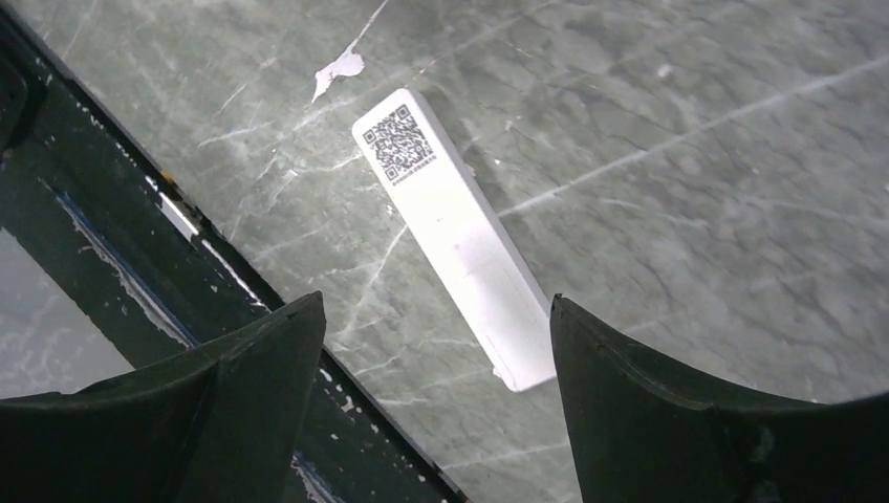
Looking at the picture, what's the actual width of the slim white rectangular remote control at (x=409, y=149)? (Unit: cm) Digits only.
3.7
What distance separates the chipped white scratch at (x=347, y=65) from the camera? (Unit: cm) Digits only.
22.7
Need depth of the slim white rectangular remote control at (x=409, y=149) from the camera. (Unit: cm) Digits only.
20.5
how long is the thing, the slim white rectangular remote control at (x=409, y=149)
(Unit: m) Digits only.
0.147
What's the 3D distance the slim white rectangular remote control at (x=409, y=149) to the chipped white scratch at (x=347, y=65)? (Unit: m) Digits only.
0.061
